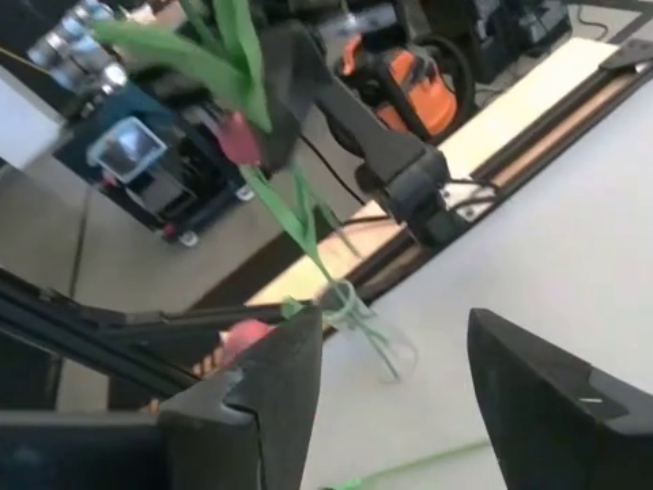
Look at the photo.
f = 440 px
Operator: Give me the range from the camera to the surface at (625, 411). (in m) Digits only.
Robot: 0.057
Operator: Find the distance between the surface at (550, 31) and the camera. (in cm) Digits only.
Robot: 200.4
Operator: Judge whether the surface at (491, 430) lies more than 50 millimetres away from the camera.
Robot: yes
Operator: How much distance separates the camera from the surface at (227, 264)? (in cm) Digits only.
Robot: 236.7
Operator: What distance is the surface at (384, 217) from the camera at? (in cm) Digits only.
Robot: 65.2
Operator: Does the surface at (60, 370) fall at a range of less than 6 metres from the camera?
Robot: yes
